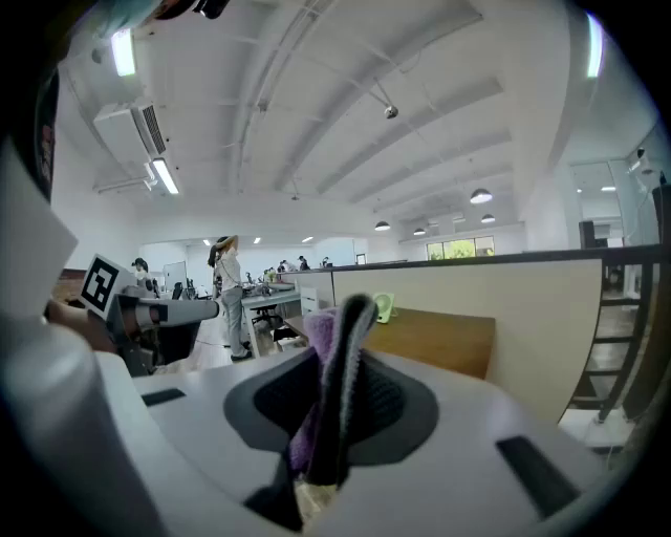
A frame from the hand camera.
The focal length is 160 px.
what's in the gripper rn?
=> a purple and grey cloth
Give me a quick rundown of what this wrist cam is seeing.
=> It's a fisheye view of a bright, open office or lab with a white ceiling and hanging lamps. A purple and grey cloth is up close in the gripper, with a wooden desktop and a low partition behind it. People and desks are visible further back on the left.
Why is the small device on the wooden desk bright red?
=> It's actually light green, not red.
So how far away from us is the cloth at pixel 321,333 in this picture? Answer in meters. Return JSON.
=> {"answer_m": 0.10}
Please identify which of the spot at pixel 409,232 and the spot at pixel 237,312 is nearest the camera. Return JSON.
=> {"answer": "spot at pixel 237,312"}
